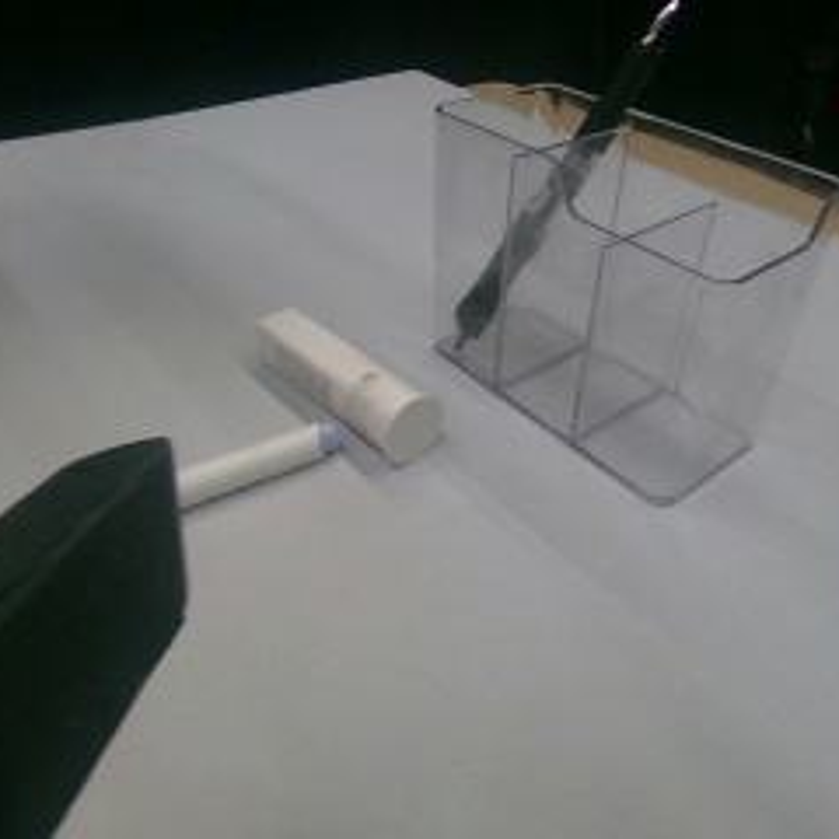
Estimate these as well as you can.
how wide the white tube at (372, 400) is?
A. 0.022 m
B. 0.039 m
C. 0.069 m
Answer: A. 0.022 m
how wide the holder at (630, 347) is?
A. 0.309 m
B. 0.128 m
C. 0.198 m
D. 0.082 m
Answer: B. 0.128 m
